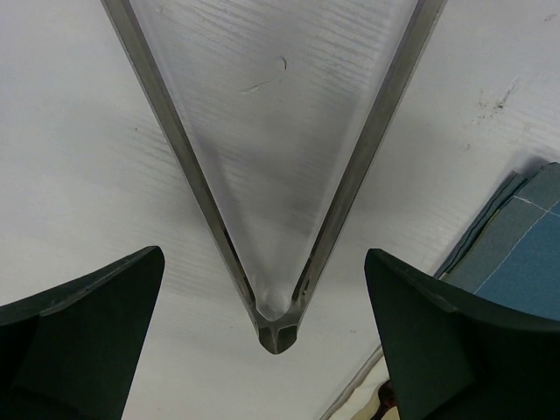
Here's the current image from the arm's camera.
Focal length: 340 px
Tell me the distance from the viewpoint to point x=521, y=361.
Close to 5.5 centimetres.
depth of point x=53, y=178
Depth: 16.8 centimetres.
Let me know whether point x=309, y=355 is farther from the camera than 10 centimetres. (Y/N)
Y
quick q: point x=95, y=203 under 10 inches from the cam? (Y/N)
Y
